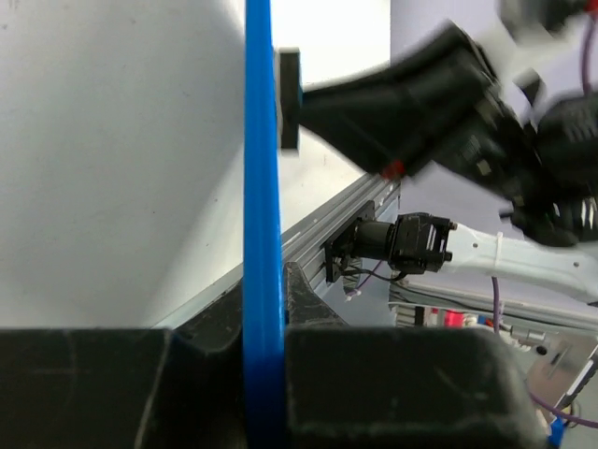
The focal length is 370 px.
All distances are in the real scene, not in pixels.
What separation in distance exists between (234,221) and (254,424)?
0.917 feet

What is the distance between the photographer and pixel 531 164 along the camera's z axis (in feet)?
0.92

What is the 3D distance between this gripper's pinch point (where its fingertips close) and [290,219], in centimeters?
27.8

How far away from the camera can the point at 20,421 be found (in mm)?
29

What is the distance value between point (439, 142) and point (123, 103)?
21.1 centimetres

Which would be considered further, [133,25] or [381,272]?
[381,272]

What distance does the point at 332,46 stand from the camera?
471 mm

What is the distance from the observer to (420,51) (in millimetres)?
254

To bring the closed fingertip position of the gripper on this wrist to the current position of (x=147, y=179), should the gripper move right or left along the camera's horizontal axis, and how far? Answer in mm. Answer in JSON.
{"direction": "left", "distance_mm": 92}

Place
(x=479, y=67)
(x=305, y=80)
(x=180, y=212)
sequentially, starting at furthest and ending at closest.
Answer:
1. (x=305, y=80)
2. (x=180, y=212)
3. (x=479, y=67)

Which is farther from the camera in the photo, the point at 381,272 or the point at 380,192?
the point at 381,272

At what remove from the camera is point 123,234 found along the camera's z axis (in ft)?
0.77

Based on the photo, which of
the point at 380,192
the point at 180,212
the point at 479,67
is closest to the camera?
the point at 479,67

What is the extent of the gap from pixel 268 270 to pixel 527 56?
243 mm

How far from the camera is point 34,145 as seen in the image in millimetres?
184

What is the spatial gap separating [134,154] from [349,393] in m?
0.24

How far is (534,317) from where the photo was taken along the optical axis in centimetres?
77.6

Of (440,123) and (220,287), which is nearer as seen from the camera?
(440,123)

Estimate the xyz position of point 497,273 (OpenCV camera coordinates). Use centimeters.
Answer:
(28.2, 6.2, 50.0)

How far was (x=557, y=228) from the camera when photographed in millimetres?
302

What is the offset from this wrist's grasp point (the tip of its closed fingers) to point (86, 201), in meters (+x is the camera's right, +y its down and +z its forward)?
(-0.114, -0.032, 0.062)

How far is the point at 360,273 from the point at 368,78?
443 mm

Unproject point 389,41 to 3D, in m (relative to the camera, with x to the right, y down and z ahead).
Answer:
(0.181, -0.347, 0.678)

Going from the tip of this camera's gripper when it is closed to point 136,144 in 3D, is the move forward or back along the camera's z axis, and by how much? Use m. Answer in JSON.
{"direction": "forward", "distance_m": 0.087}

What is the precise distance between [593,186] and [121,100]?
1.117 feet

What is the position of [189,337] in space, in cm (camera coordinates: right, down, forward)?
(-2.0, 2.2, 7.3)

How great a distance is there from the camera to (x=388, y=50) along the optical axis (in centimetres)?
67.5
